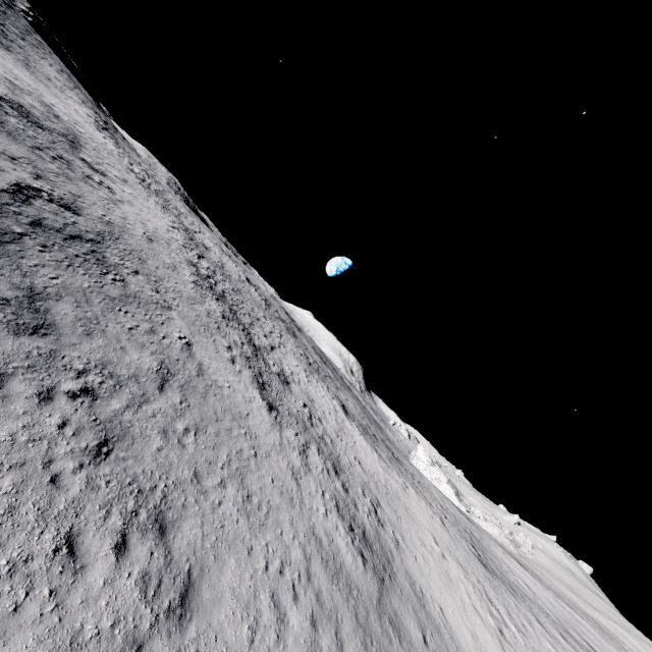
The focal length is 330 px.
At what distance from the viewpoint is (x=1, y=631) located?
4.93 meters

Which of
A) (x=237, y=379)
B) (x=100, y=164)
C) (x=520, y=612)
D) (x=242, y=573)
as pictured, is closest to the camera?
(x=242, y=573)

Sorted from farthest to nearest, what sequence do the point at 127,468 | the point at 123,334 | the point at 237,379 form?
the point at 237,379, the point at 123,334, the point at 127,468

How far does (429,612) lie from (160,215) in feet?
132

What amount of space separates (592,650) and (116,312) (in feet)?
160

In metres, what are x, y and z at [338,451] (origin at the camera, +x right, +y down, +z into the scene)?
(0.93, 9.18, 23.80)

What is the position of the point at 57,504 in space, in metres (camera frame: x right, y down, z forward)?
(-5.53, 3.68, 6.71)

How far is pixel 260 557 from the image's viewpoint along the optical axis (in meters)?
10.1

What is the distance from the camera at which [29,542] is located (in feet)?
19.4

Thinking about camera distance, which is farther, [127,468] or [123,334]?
[123,334]

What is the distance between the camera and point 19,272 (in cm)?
1050

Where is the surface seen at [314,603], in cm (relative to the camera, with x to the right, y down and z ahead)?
(-38, 896, 1052)

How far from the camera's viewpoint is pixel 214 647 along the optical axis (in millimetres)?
7188

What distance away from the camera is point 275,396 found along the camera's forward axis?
71.5 feet

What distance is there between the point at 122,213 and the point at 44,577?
24.2 metres

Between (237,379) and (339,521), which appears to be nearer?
(339,521)

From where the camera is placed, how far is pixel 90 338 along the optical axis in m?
11.0

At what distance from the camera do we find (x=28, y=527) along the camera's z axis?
6066mm

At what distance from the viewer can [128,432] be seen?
952 centimetres

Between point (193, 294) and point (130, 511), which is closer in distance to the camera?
point (130, 511)

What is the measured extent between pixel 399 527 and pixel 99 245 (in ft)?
80.4

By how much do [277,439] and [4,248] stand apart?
13340 millimetres

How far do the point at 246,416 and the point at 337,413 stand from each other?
64.0 feet
